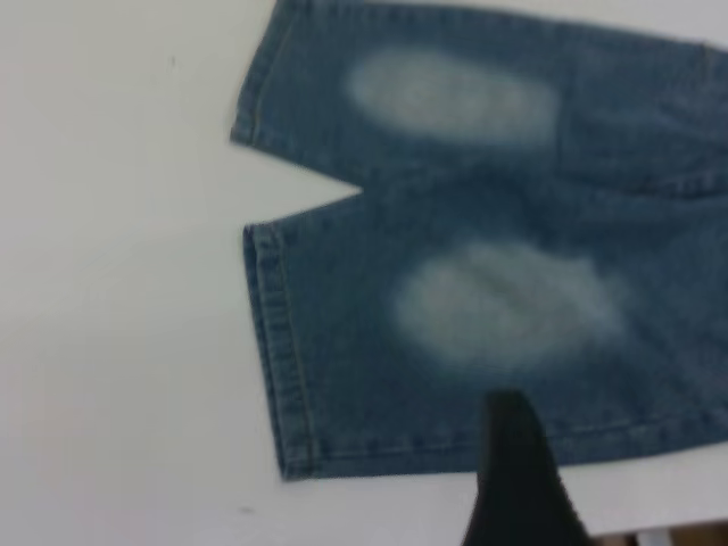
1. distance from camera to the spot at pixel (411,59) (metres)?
approximately 0.491 m
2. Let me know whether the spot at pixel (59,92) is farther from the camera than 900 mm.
no
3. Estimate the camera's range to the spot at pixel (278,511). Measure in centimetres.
approximately 37.6 cm
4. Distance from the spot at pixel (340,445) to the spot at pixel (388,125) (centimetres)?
approximately 21.4 cm
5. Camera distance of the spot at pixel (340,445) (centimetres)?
approximately 39.5 cm
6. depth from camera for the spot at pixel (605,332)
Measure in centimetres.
approximately 44.9 cm
